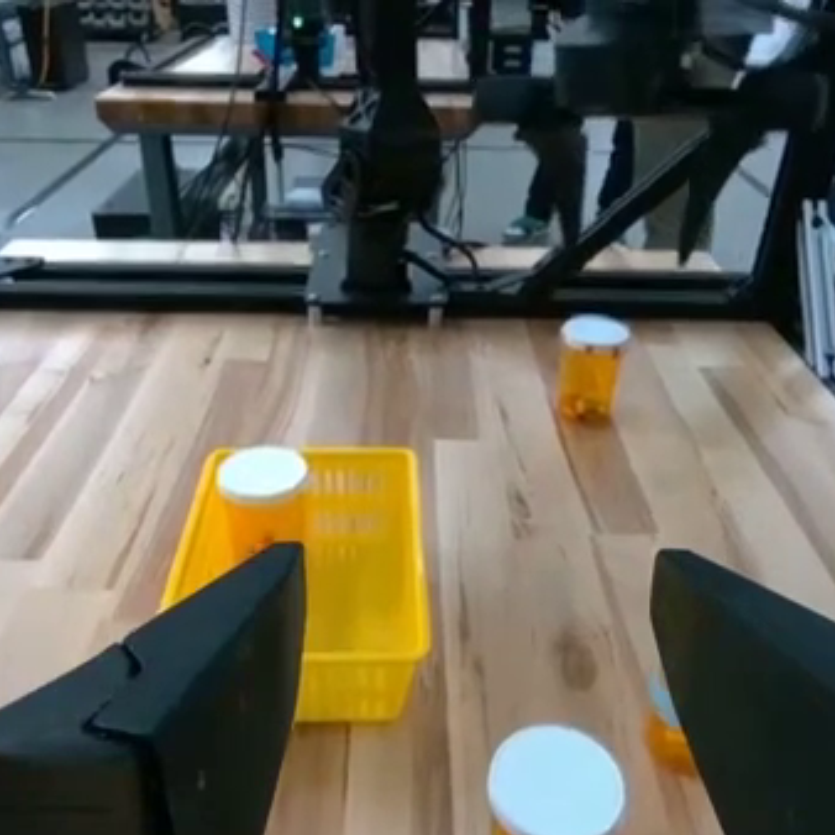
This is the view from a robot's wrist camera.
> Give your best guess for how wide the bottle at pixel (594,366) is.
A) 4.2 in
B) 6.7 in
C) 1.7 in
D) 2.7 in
C)
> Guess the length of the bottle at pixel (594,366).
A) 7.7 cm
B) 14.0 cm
A)
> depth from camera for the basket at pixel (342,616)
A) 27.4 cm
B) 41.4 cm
B)
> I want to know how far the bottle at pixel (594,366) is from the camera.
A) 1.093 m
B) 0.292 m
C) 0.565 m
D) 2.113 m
C)
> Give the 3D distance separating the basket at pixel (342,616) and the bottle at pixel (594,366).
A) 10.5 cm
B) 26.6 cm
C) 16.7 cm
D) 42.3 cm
B)
